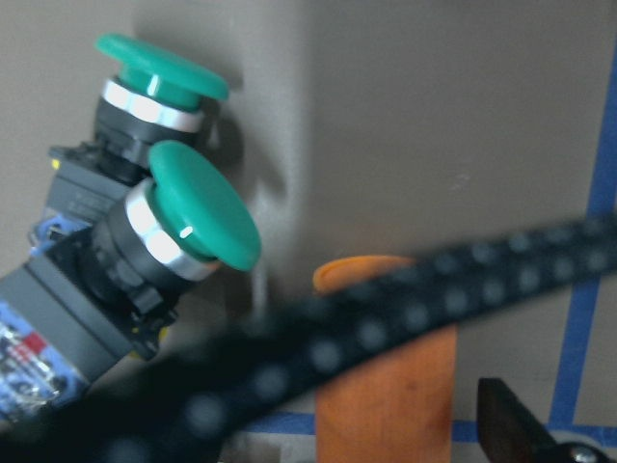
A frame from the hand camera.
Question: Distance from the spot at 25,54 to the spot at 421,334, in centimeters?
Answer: ~15.9cm

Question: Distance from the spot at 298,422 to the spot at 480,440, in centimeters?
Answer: ~6.9cm

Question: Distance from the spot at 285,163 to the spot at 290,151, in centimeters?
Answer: ~0.4cm

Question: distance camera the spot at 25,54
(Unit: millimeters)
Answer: ~148mm

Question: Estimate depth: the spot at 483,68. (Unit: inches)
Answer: ~5.9in

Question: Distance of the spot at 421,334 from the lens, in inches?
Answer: ~5.6in

